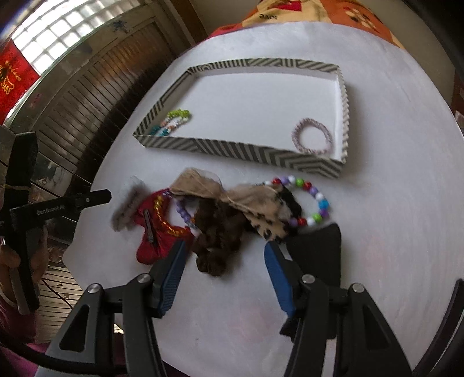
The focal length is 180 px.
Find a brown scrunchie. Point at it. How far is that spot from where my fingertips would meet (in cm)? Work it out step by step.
Where the fingertips would meet: at (225, 247), depth: about 12.9 cm
Brown scrunchie: at (217, 232), depth: about 17.5 cm
Ahead = object depth - fingertip depth = 17.5 - 12.9 = 4.6 cm
Right of the fingertips: about -0.7 cm
Down from the fingertips: about -0.3 cm
Straight-line distance = sqrt(ahead^2 + right^2 + down^2) = sqrt(4.6^2 + (-0.7)^2 + (-0.3)^2) = 4.7 cm
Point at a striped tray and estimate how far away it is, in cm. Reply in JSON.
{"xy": [238, 149], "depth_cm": 19.8}
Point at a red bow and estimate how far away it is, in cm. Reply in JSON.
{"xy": [153, 232], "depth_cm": 20.4}
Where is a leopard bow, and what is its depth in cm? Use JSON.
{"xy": [261, 203], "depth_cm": 15.1}
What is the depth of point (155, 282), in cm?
7.1
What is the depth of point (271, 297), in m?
0.152
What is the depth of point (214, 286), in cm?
17.3
